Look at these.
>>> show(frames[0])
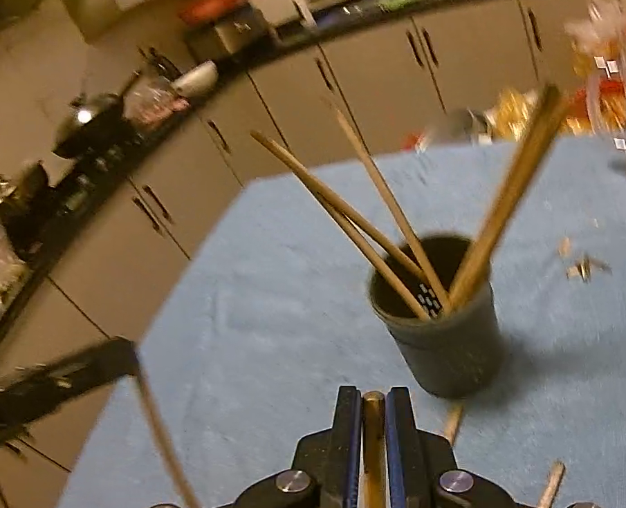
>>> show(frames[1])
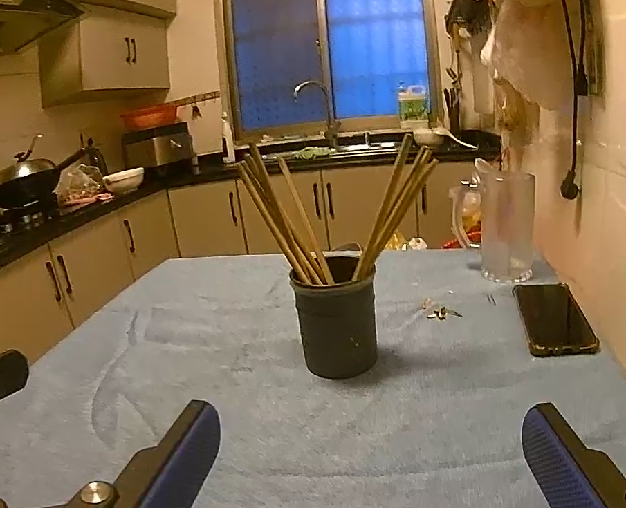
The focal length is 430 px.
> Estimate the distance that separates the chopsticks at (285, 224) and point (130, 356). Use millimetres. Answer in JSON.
{"estimate_mm": 256}
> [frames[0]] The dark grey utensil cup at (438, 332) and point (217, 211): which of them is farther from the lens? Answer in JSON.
{"estimate": "point (217, 211)"}
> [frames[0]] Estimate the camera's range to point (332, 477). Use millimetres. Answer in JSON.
{"estimate_mm": 79}
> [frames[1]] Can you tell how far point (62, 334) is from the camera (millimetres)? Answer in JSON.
{"estimate_mm": 1188}
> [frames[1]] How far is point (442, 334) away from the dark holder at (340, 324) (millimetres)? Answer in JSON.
{"estimate_mm": 137}
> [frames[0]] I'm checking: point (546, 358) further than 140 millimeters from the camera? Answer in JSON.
{"estimate": true}
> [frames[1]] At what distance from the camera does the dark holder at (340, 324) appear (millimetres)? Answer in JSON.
{"estimate_mm": 377}
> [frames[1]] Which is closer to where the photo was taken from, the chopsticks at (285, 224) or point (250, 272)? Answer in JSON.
{"estimate": "chopsticks at (285, 224)"}
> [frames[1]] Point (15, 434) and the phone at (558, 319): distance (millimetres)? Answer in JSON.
{"estimate_mm": 612}
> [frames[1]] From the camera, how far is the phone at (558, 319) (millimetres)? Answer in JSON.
{"estimate_mm": 420}
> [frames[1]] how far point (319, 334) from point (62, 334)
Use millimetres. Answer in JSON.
{"estimate_mm": 1159}
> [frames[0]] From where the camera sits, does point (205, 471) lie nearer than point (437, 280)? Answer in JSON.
{"estimate": false}
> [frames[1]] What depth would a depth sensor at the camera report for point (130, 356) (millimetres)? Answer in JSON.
{"estimate_mm": 473}
